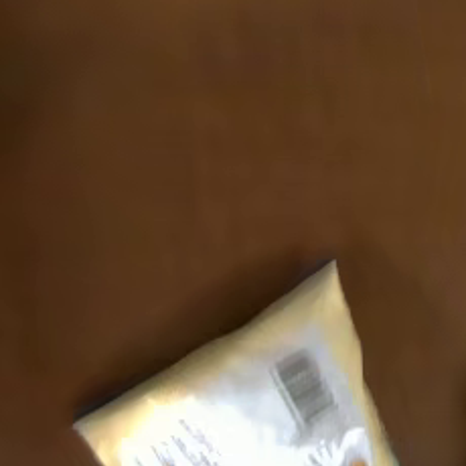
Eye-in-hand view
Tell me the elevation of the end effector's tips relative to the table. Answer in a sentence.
To bring its tips level with the table, the hand must descend 8.2 in.

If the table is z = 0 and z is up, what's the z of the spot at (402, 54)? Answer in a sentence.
The spot at (402, 54) is 0.0 in above the table.

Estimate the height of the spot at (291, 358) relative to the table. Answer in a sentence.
Relative to the table, the height of the spot at (291, 358) is 1.5 in.

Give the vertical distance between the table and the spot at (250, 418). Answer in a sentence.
Measured up from the table, the spot at (250, 418) is at 1.5 in.

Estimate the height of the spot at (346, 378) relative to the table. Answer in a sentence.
Relative to the table, the height of the spot at (346, 378) is 1.7 in.

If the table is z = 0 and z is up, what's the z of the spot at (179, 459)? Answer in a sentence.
Relative to the table, the height of the spot at (179, 459) is 1.2 in.

